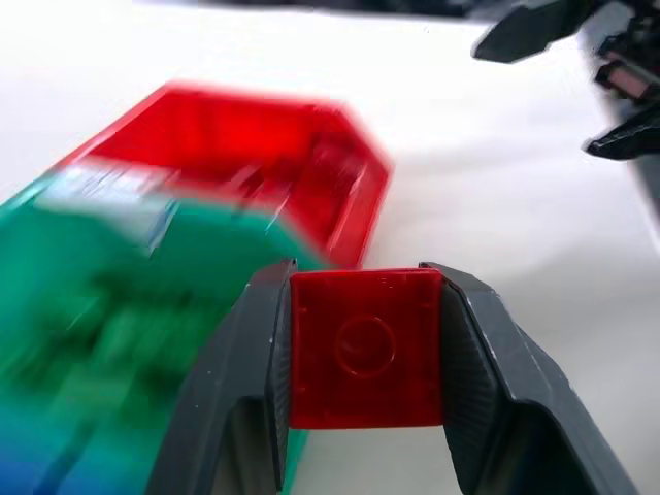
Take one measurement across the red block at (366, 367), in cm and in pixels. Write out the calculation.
Real size ≈ 3.2 cm
Edges: (366, 270), (366, 427)
Apparent size = 427 - 270 = 157 px
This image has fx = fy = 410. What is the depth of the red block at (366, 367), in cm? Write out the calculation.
Distance = focal length · real size / apparent size = 410 · 3.2 / 157 = 8.4 cm
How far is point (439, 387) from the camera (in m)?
0.081
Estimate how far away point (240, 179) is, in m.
0.301
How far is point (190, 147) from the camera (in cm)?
30.3
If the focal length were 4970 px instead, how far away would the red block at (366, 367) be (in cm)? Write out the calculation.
Distance = focal length · real size / apparent size = 4970 · 3.2 / 157 = 101.3 cm
